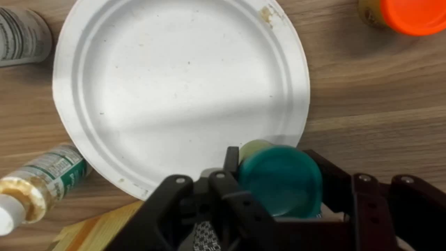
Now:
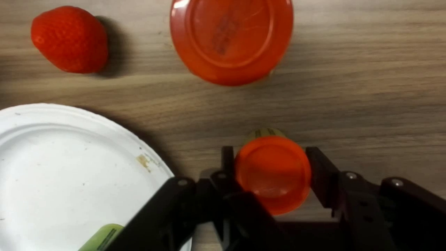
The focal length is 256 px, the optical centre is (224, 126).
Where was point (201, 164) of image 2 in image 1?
[315, 25]
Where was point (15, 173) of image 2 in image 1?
[116, 58]
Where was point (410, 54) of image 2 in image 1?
out of view
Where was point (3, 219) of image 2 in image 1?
[103, 113]
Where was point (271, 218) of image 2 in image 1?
on the gripper
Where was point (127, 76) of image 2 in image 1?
out of view
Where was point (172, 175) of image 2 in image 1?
[294, 30]
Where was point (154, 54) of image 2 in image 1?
out of view
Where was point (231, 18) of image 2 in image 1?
out of view
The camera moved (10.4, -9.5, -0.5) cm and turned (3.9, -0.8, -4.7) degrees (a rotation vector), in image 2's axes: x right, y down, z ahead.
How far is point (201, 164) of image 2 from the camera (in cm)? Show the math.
In image 1: (315, 25)
Lens distortion: small
Without the rotation = (315, 25) rotated by (-3.9, 0.8, 4.7) degrees = (324, 52)
Shift in x = 324 − 201 = 123 px
Pixels from centre = 324 − 224 = 100 px
Depth = (focal length × move right − pixels from centre × move ahead) / shift = (256 × 10.4 − 100 × (-0.5)) / 123 = (2662.4 − (-50)) / 123 = 2712.4 / 123 = 22.1 cm
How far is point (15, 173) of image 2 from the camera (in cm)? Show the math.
In image 1: (116, 58)
Lens distortion: small
Without the rotation = (116, 58) rotated by (-3.9, 0.8, 4.7) degrees = (127, 68)
Shift in x = 127 − 15 = 112 px
Pixels from centre = 127 − 224 = -97 px
Depth = (focal length × move right − pixels from centre × move ahead) / shift = (256 × 10.4 − (-97) × (-0.5)) / 112 = (2662.4 − 48.5) / 112 = 2613.9 / 112 = 23.3 cm
